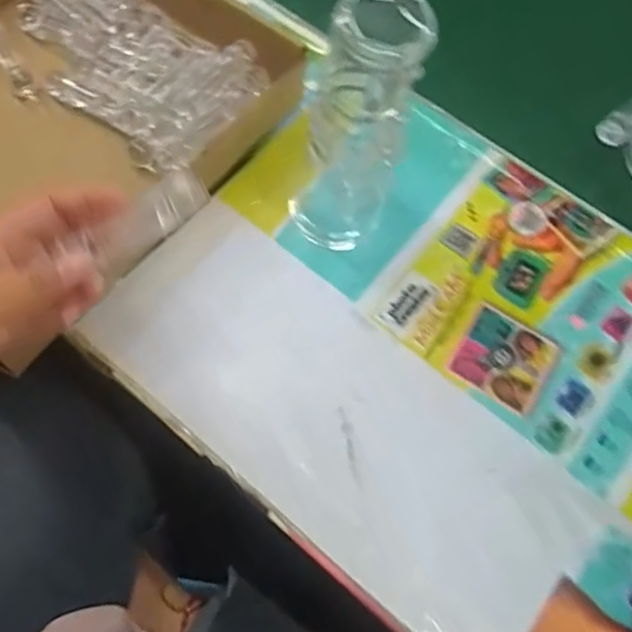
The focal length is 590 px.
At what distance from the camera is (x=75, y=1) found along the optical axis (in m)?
0.474

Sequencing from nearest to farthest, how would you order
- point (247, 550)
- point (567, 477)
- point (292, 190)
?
point (567, 477)
point (292, 190)
point (247, 550)

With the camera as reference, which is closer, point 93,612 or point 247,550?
point 93,612

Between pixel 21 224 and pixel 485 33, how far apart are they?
541 mm

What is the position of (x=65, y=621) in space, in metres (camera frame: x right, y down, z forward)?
(-0.183, 0.223, 0.421)

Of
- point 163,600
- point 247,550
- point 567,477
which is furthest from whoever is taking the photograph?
point 247,550

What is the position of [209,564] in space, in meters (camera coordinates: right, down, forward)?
(-0.114, 0.263, 0.624)

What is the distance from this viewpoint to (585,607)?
37.7 cm

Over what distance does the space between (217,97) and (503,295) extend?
0.847ft

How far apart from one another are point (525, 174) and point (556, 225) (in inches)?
2.03

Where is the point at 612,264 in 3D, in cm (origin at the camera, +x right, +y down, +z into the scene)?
(21.8, -3.9, 46.1)

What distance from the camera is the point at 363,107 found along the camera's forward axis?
12.74 inches

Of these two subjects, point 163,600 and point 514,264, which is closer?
point 514,264

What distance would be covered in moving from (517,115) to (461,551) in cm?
47.8

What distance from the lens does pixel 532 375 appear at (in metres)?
0.426

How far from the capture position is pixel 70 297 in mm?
301

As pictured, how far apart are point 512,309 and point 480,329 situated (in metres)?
0.030

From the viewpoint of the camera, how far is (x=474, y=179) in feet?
1.556

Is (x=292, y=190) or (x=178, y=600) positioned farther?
(x=178, y=600)

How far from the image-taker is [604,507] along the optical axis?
0.395 metres

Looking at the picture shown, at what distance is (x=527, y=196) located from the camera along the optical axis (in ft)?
1.562

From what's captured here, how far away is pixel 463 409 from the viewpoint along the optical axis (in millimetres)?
415

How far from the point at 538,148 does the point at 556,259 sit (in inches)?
10.65
